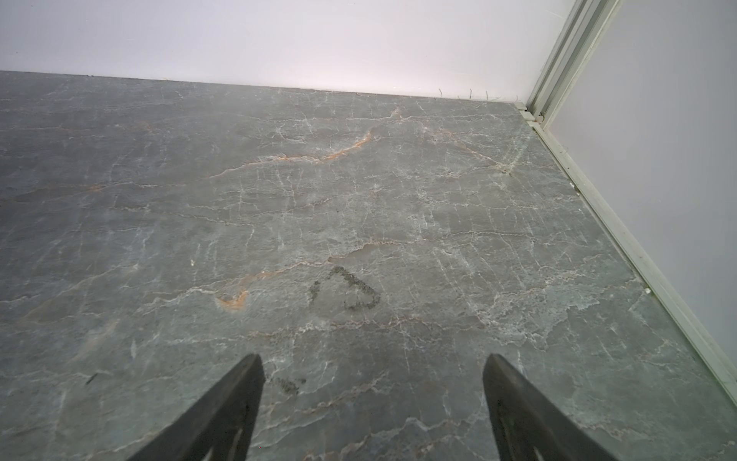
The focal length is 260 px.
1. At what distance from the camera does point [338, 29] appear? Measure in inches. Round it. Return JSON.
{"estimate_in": 14}
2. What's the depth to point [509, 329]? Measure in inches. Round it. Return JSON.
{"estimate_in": 7}
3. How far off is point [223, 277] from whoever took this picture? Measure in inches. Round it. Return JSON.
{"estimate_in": 7}
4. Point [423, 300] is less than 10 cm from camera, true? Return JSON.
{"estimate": false}
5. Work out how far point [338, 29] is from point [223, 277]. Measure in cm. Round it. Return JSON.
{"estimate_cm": 33}
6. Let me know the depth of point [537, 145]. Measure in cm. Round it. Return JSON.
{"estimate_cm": 32}
